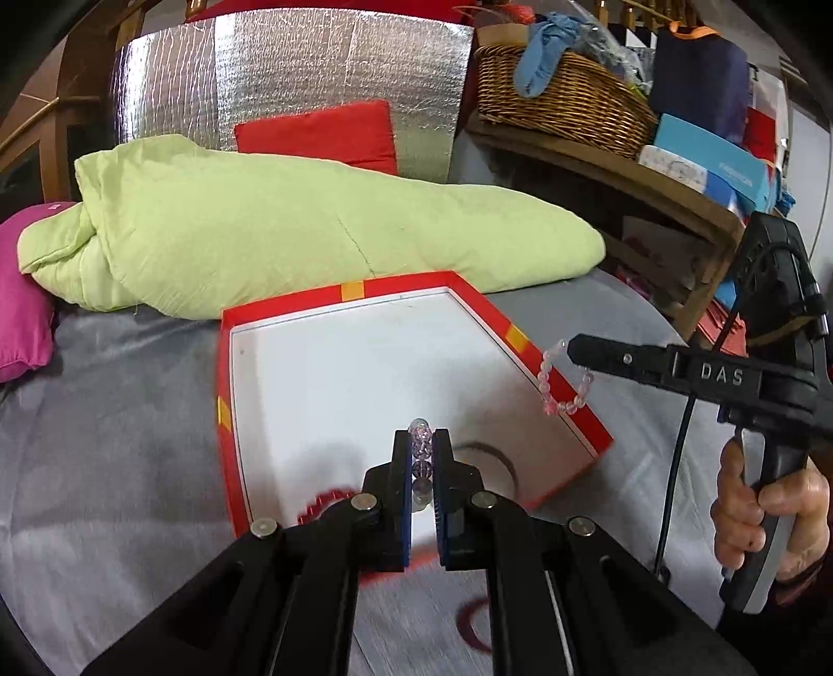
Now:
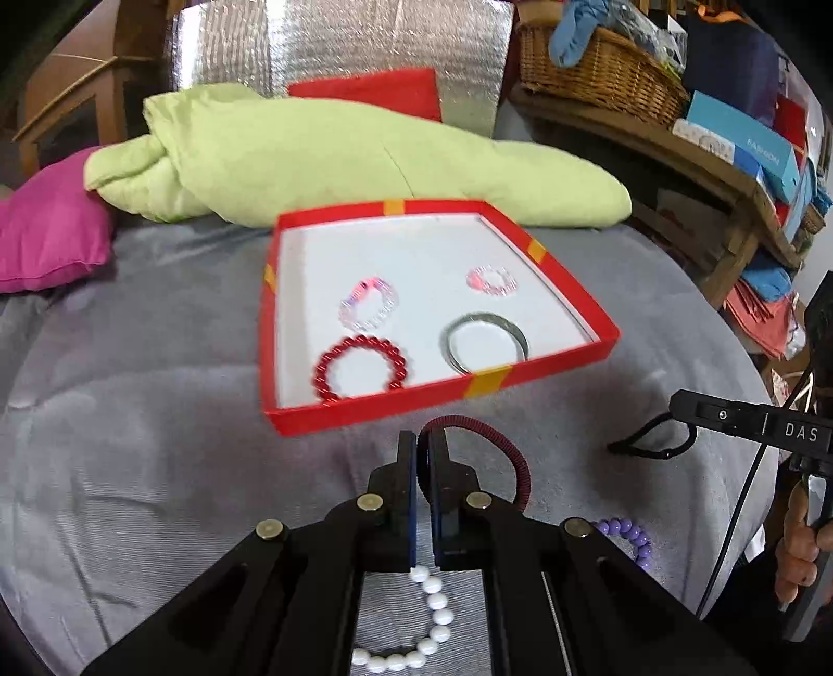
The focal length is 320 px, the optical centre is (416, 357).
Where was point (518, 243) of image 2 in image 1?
[495, 326]
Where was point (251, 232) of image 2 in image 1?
[198, 322]
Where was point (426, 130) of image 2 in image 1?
[384, 189]
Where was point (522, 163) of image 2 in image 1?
[492, 220]
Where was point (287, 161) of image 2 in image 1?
[228, 242]
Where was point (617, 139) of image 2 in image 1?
[585, 173]
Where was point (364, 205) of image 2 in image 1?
[319, 291]
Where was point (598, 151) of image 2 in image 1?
[561, 184]
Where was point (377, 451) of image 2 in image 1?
[374, 611]
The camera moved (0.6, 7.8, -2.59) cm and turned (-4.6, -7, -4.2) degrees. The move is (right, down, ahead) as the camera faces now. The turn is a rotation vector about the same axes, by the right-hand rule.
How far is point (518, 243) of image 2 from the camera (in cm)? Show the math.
In image 1: (495, 326)
Lens distortion: too large to triangulate
Depth ~ 33.3 cm
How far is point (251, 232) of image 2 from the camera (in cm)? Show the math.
In image 1: (198, 322)
Lens distortion: too large to triangulate
Depth ~ 35.2 cm
